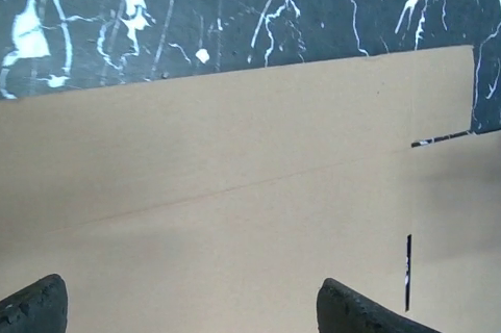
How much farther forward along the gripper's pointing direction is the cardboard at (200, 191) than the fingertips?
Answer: 0.083 metres
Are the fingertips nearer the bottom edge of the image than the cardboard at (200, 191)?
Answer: yes
